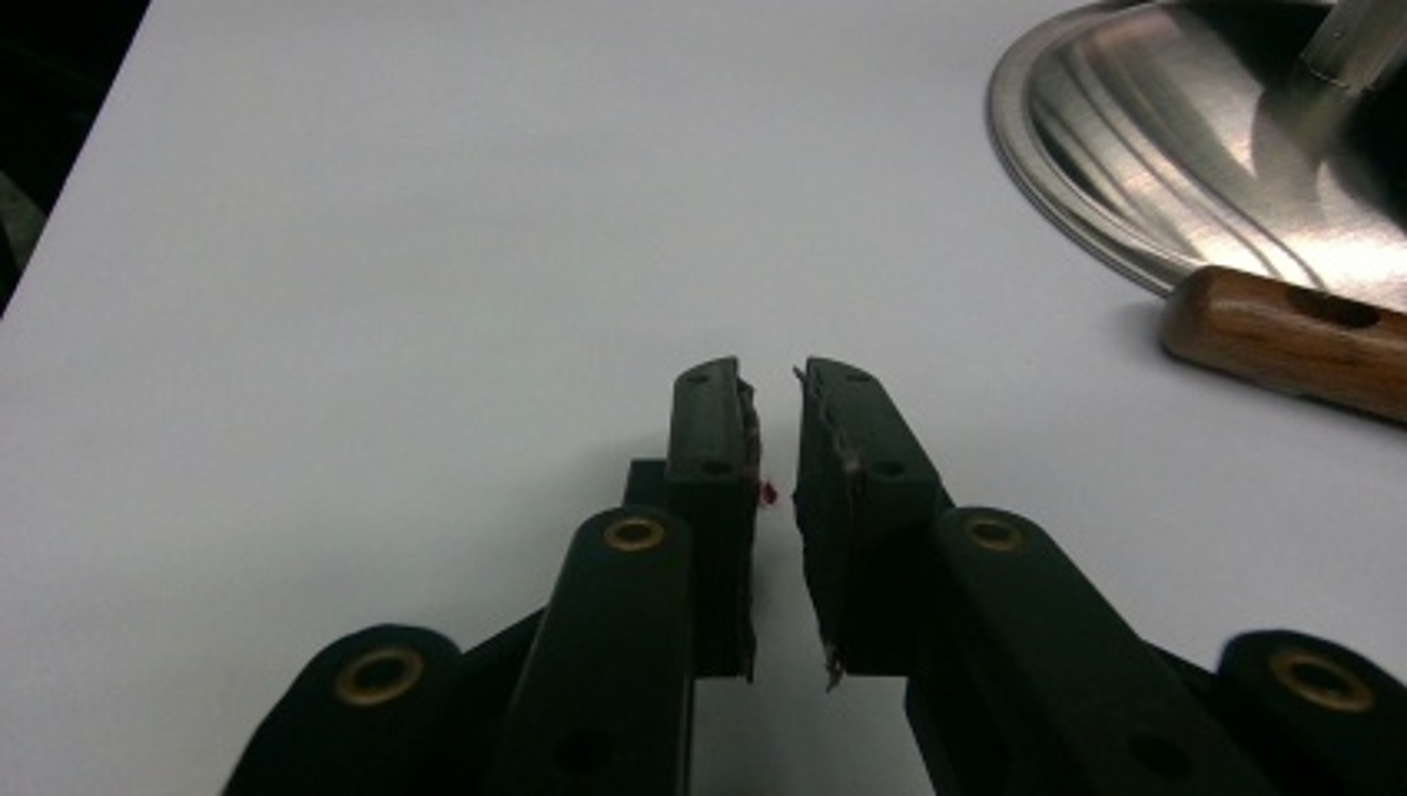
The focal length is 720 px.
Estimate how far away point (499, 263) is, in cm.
16.5
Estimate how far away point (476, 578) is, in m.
0.120
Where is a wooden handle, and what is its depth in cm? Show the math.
Pixel: (1282, 343)
Endpoints: (1277, 393), (1303, 290)
Size in pixels = √((1303 - 1277)² + (393 - 290)²) = 106 px
True size ≈ 1.9 cm
Depth = focal length × true size / size in pixels = 720 × 1.9 / 106 = 12.9 cm
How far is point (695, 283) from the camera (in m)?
0.159
